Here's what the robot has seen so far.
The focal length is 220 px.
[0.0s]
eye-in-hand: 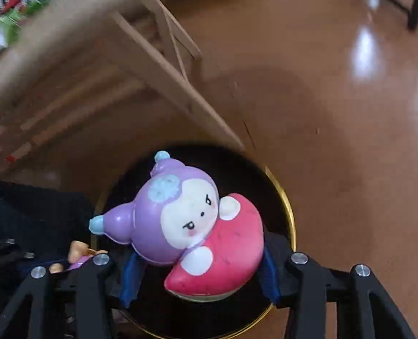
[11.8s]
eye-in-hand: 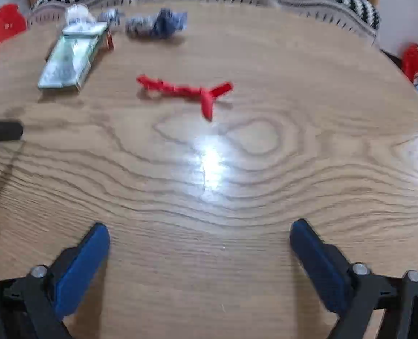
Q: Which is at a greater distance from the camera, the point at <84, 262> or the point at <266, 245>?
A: I think the point at <266, 245>.
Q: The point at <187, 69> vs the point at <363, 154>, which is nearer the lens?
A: The point at <363, 154>, it seems.
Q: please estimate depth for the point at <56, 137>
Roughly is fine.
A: Approximately 0.16 m.
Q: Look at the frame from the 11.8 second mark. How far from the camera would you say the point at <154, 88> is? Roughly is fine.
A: About 0.18 m.
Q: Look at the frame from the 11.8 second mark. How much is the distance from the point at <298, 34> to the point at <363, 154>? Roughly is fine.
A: That's roughly 0.24 m.
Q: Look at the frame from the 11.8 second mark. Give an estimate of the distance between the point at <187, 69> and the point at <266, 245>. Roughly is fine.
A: The distance is about 0.18 m.
